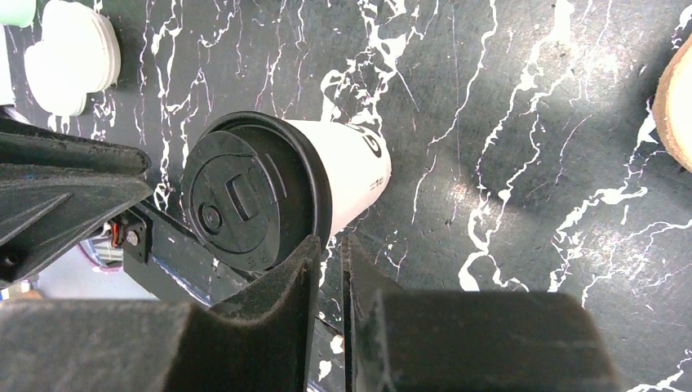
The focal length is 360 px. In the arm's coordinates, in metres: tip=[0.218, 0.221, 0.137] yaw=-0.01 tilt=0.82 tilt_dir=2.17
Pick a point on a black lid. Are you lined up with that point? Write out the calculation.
Black lid: at (255, 183)
Spot straight below the gripper: (425, 189)
Gap right in the image ≈ -0.035 m
Gap up in the image ≈ 0.023 m
Image right, in the arm's axes = (cos(yaw), sin(yaw)) = (cos(-0.01), sin(-0.01)) = (1.000, -0.010)
Image up, in the arm's axes = (-sin(yaw), cos(yaw)) = (0.010, 1.000)
Move = gap right × image right + gap up × image up = -0.035 × (1.000, -0.010) + 0.023 × (0.010, 1.000) = (-0.035, 0.023) m
Target = tip + move = (0.218, 0.221) + (-0.035, 0.023) = (0.183, 0.244) m
Distance to move = √((-0.035)² + 0.023²) = 0.042 m
Lined up (within 0.02 m)? 0.042 ≥ 0.02, so no
